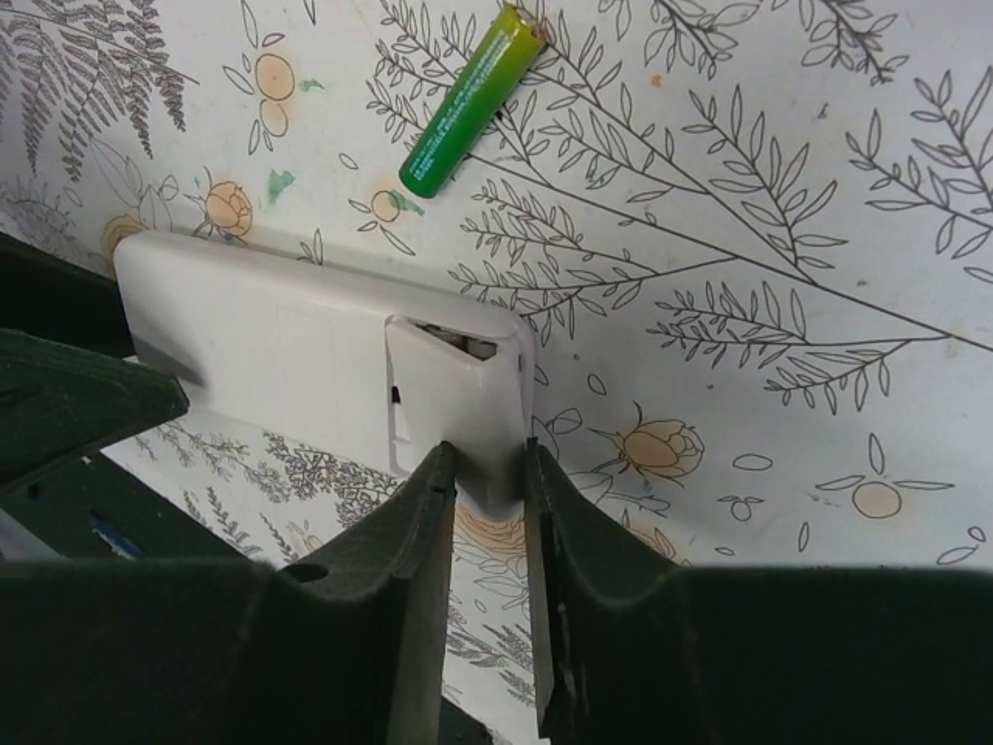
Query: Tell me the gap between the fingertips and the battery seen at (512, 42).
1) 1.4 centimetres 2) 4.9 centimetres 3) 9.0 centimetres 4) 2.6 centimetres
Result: 3) 9.0 centimetres
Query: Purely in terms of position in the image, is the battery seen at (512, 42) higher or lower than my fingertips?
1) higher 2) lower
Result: 1) higher
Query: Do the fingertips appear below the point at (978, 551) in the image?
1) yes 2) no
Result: 2) no
